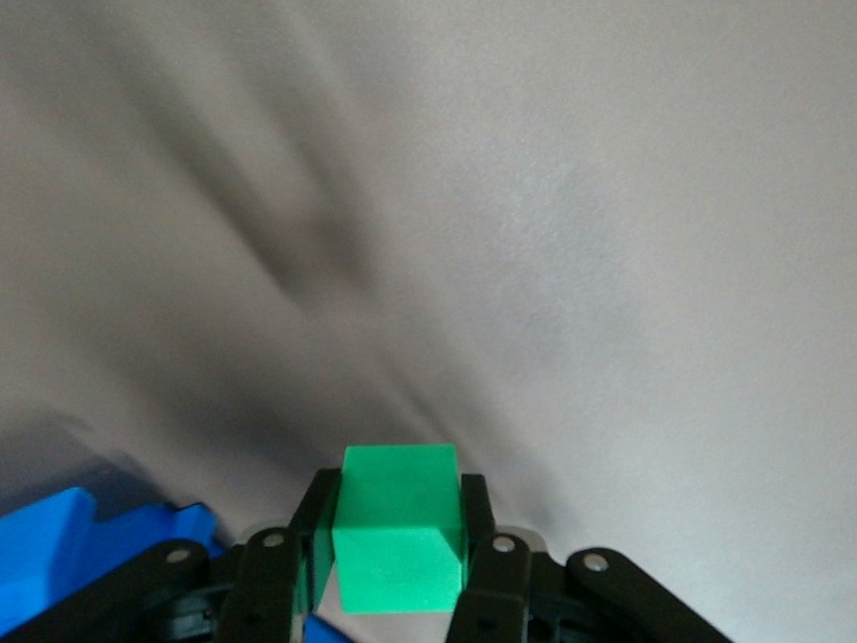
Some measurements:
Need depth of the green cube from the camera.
13.0 cm
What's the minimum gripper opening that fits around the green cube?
3.2 cm
